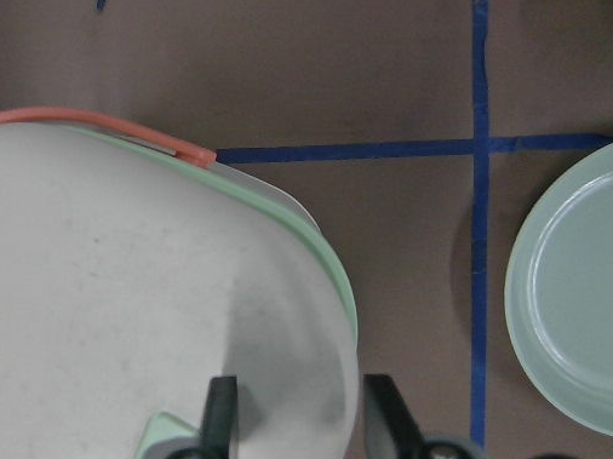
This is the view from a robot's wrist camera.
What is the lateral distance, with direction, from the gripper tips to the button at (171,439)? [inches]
1.5 left
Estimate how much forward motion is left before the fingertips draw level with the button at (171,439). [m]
0.011
